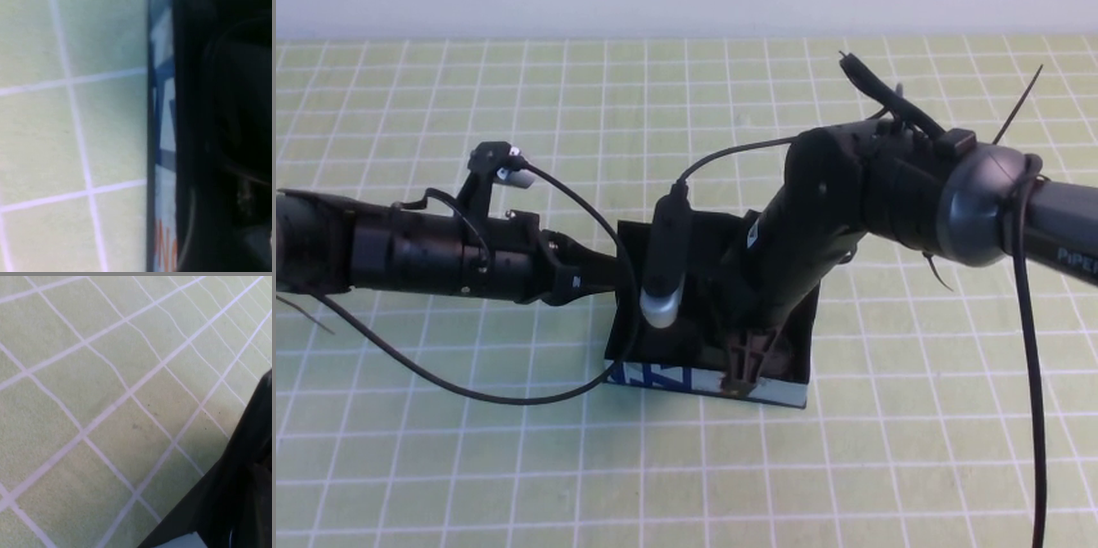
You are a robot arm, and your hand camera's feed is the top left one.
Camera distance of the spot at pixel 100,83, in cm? 15.3 centimeters
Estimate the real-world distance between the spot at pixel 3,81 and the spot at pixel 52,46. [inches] 1.0 inches
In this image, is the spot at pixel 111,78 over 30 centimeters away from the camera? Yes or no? no
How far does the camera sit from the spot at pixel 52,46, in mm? 150 millimeters
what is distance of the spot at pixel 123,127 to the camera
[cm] 15.6 centimeters
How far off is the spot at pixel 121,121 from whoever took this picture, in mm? 155 millimeters
